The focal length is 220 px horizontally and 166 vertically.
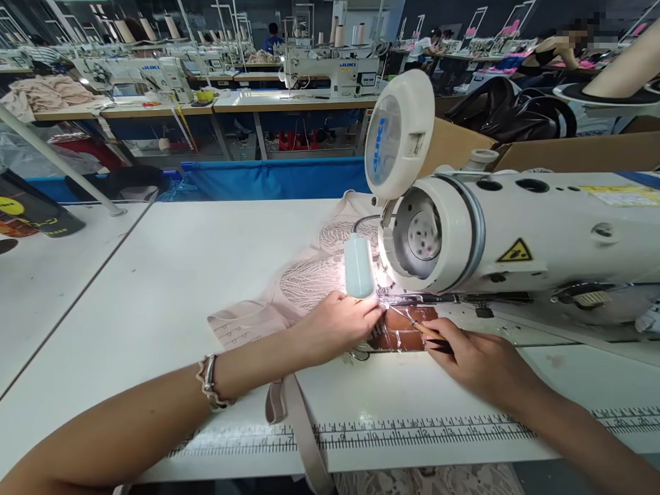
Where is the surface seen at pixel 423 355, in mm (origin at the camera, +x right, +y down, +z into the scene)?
(115, 180, 294)

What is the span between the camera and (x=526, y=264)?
14.6 centimetres

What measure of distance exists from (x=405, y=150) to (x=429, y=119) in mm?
23

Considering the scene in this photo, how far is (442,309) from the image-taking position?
0.34m

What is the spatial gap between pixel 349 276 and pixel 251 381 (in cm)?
16.7

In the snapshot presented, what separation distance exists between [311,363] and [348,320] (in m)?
0.07

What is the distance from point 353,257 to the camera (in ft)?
0.79

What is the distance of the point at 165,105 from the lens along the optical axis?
3.918ft

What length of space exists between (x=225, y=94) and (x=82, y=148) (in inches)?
57.64

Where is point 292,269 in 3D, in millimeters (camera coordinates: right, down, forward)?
(-62, 48, 355)

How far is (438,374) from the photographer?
277 millimetres

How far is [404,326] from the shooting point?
0.32 m

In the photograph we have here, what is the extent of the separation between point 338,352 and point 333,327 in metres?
0.04

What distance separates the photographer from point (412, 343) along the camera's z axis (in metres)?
0.30

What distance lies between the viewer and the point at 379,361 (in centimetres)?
28.3

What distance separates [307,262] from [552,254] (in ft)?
0.91

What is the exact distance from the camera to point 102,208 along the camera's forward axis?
1.526ft

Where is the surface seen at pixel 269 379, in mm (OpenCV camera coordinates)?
(-62, 177, 220)
